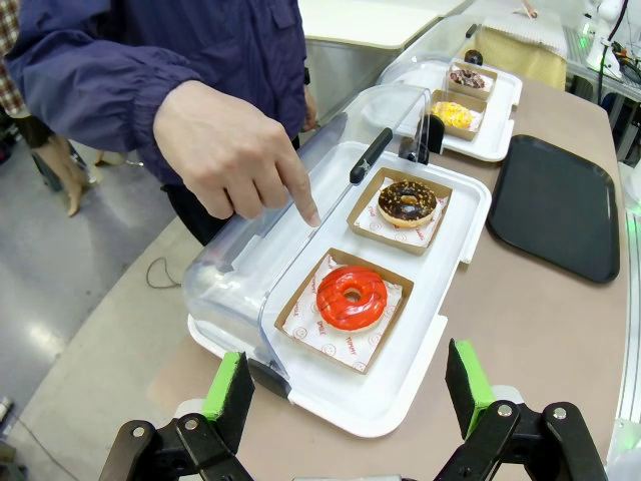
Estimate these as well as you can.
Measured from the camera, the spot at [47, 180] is 2227 millimetres away.
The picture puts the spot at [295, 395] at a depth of 390 millimetres.
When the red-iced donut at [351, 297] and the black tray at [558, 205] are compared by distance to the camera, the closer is the red-iced donut.
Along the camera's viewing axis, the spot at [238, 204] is 280 millimetres out.
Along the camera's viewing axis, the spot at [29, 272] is 1787 millimetres out.
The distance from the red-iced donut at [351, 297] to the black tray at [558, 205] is 439 millimetres.
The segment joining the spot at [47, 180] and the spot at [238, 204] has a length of 2871 millimetres.
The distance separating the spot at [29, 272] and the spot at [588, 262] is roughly 2651 millimetres.
